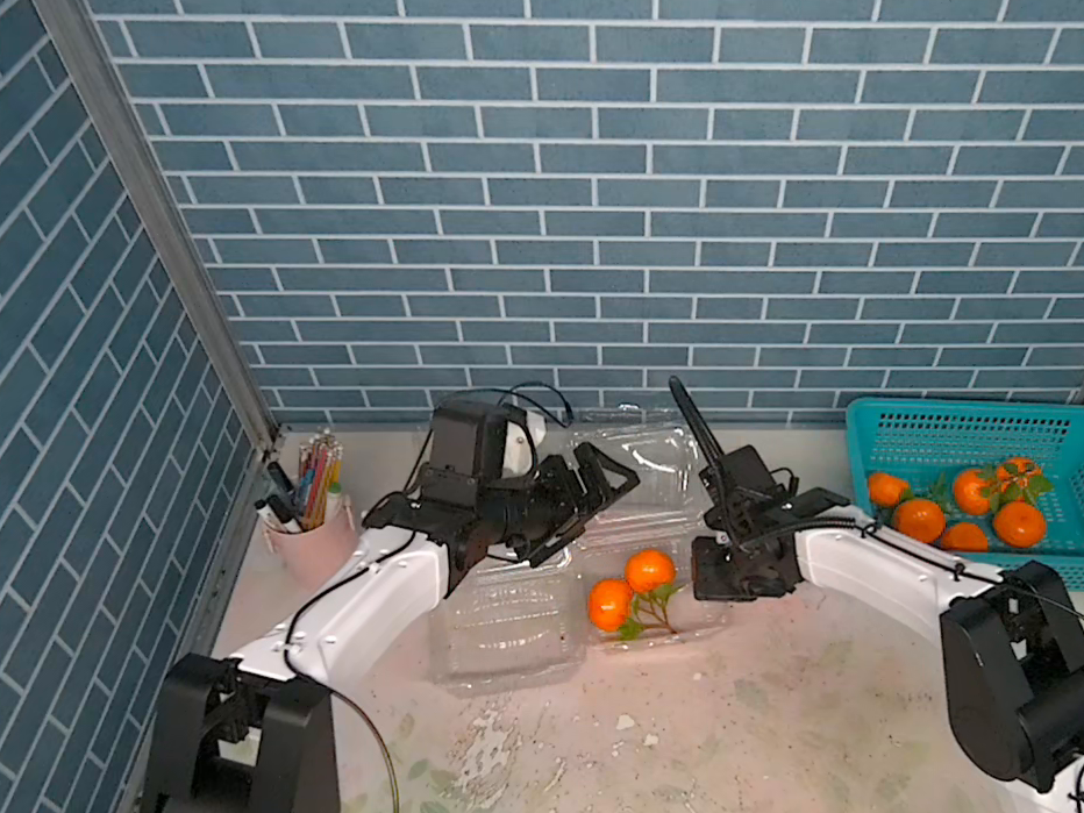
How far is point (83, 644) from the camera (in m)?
0.865
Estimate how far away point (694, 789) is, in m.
0.895
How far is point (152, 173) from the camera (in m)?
0.954
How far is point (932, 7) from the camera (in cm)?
83.9
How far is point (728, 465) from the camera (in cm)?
82.2
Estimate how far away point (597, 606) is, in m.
0.981
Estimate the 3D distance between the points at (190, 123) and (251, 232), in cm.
13.6
